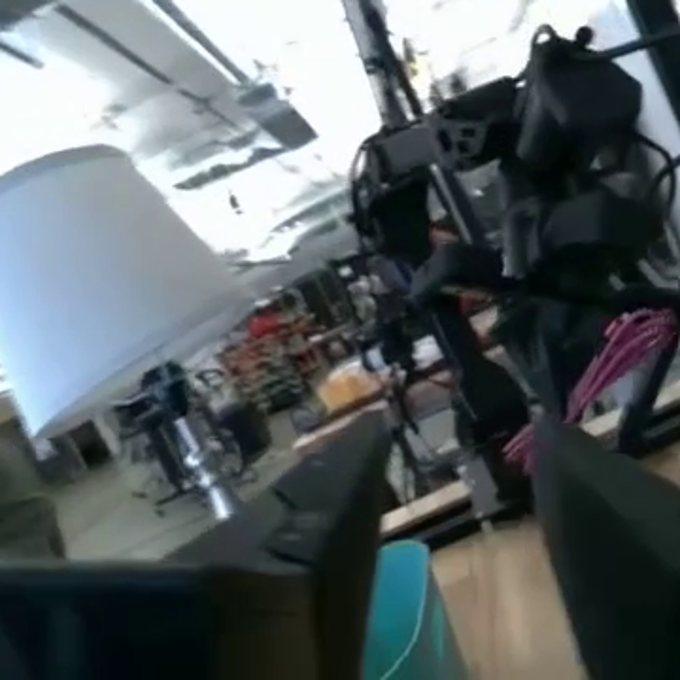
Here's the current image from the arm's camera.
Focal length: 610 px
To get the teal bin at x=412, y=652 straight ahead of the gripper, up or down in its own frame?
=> down
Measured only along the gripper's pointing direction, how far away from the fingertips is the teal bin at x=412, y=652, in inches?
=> 7.3
